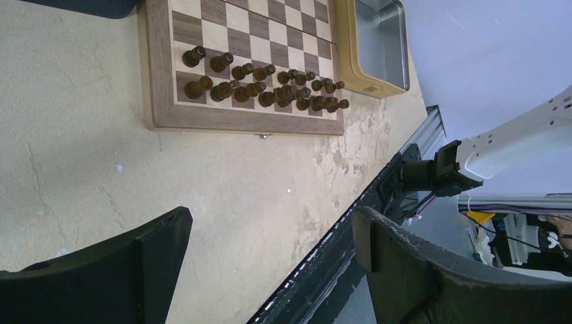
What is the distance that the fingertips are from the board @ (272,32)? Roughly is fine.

roughly 29 centimetres

